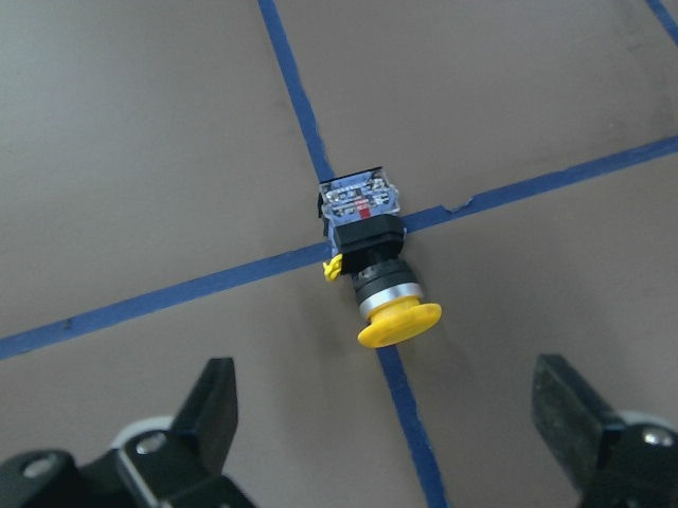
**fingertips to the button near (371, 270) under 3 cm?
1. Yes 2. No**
2

